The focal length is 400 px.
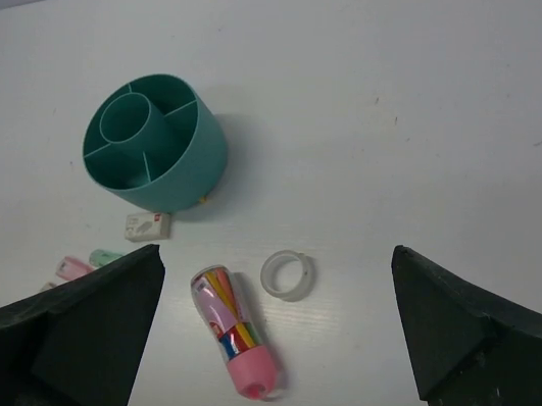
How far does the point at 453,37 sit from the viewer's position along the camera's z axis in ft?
1.536

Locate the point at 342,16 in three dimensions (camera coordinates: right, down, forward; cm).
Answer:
(9.7, -25.2, 53.5)

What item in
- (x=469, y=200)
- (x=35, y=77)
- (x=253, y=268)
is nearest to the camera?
(x=469, y=200)

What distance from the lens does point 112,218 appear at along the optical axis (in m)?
0.536

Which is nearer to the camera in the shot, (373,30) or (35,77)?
(373,30)

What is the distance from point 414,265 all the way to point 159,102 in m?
0.452

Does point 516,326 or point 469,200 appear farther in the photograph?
point 469,200

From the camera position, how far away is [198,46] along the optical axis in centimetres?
60.3

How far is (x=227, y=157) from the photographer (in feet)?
1.658

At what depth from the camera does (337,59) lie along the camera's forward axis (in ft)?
1.679

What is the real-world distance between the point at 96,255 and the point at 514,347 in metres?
0.521

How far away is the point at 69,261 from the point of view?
520 millimetres

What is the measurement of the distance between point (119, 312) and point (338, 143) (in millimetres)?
386

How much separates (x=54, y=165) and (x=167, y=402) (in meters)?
0.387

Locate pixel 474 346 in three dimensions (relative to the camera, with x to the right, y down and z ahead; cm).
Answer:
(4.2, 3.0, 8.0)

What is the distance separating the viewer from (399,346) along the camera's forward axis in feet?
1.211

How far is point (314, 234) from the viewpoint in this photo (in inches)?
17.18

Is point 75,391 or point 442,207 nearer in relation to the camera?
point 75,391

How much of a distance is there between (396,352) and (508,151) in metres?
0.234

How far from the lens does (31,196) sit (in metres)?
0.601

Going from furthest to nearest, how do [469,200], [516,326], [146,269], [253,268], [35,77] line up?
[35,77]
[253,268]
[469,200]
[146,269]
[516,326]

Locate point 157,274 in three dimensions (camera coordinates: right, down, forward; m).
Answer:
(-0.041, 0.026, 0.147)

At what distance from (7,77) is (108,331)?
0.800m
